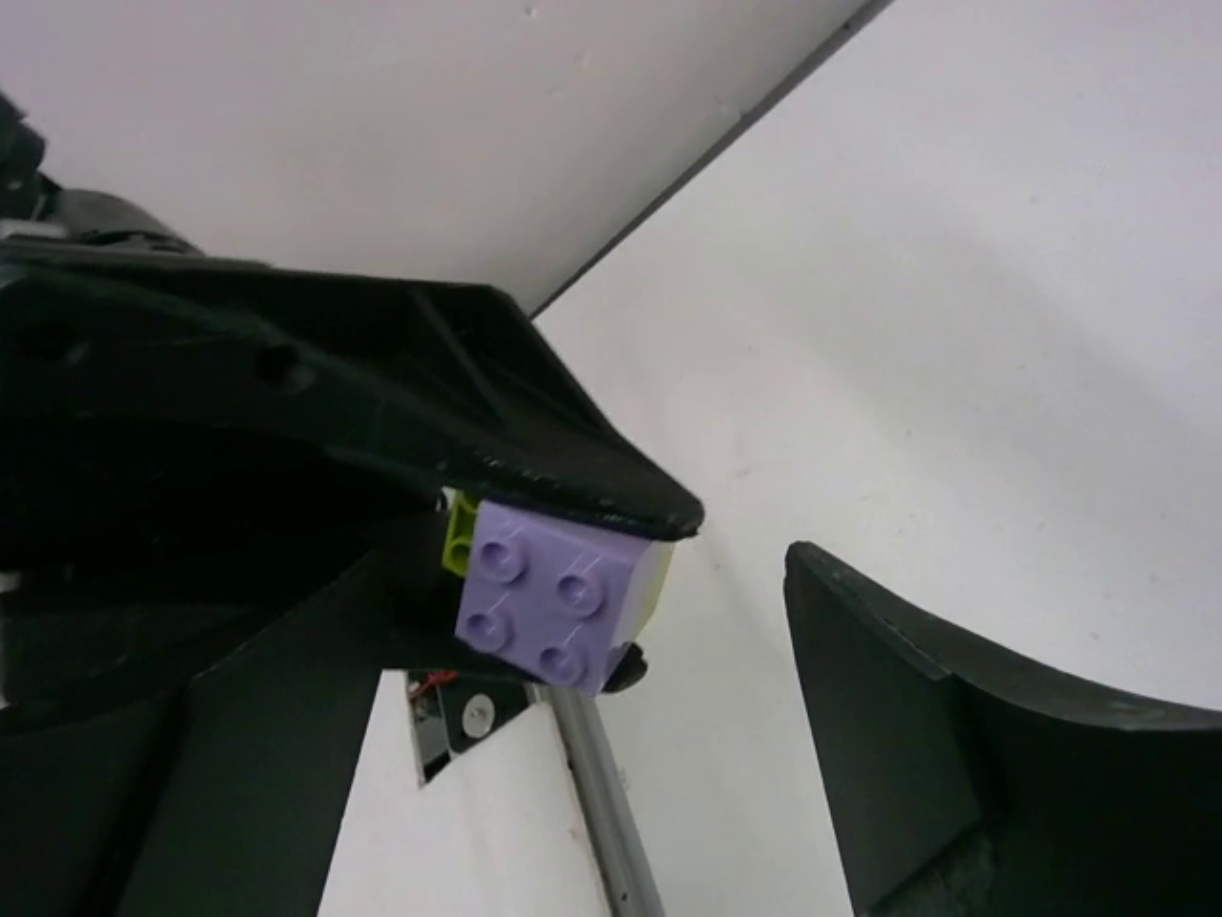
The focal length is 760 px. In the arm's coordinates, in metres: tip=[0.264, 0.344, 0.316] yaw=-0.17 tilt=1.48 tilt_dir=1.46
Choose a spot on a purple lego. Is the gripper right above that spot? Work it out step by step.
Purple lego: at (558, 593)
Spot straight below the gripper: (588, 561)
Gap right in the picture ~ -0.003 m
Gap up in the picture ~ -0.009 m
Picture right, in the arm's axes = (cos(yaw), sin(yaw)) = (cos(-0.17), sin(-0.17)) = (0.986, -0.169)
Picture up, in the arm's axes = (-sin(yaw), cos(yaw)) = (0.169, 0.986)
Move = gap right * picture right + gap up * picture up = -0.003 * (0.986, -0.169) + (-0.009) * (0.169, 0.986) = (-0.004, -0.008) m
New position = tip + move = (0.264, 0.344) + (-0.004, -0.008) = (0.260, 0.336) m
Distance to move = sqrt((-0.004)**2 + (-0.008)**2) = 0.009 m
Lined up (within 0.02 m)? 0.009 < 0.02, so yes
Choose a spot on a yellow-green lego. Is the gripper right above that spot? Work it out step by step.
Yellow-green lego: at (451, 549)
Spot straight below the gripper: (588, 561)
Gap right in the picture ~ -0.039 m
Gap up in the picture ~ 0.014 m
Picture right, in the arm's axes = (cos(yaw), sin(yaw)) = (cos(-0.17), sin(-0.17)) = (0.986, -0.169)
Picture up, in the arm's axes = (-sin(yaw), cos(yaw)) = (0.169, 0.986)
Move = gap right * picture right + gap up * picture up = -0.039 * (0.986, -0.169) + 0.014 * (0.169, 0.986) = (-0.036, 0.020) m
New position = tip + move = (0.264, 0.344) + (-0.036, 0.020) = (0.228, 0.364) m
Distance to move = sqrt((-0.036)**2 + 0.020**2) = 0.041 m
Lined up (within 0.02 m)? 0.041 >= 0.02, so no
